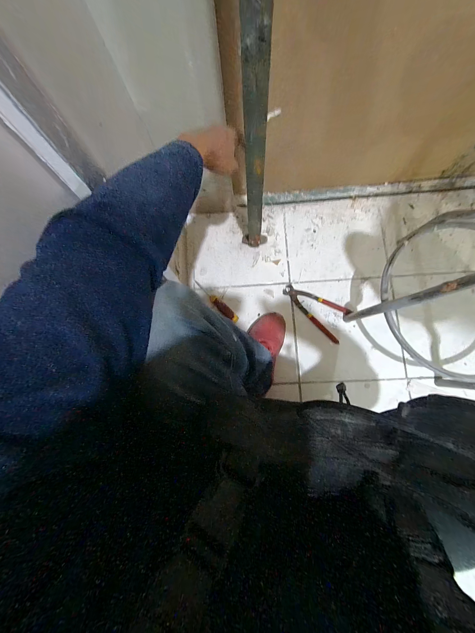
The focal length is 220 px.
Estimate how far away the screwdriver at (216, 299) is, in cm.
67.8
